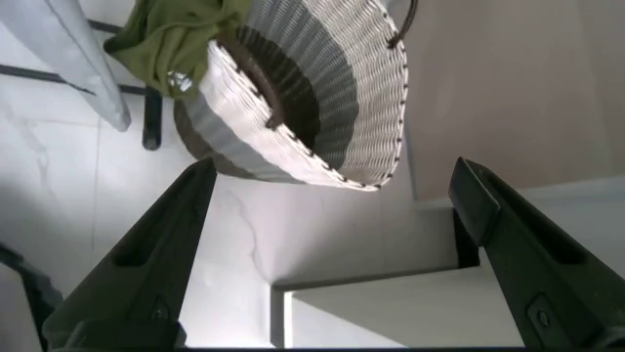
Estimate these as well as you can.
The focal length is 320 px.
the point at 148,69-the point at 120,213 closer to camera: the point at 148,69
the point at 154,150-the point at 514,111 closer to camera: the point at 154,150
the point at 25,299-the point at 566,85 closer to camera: the point at 25,299
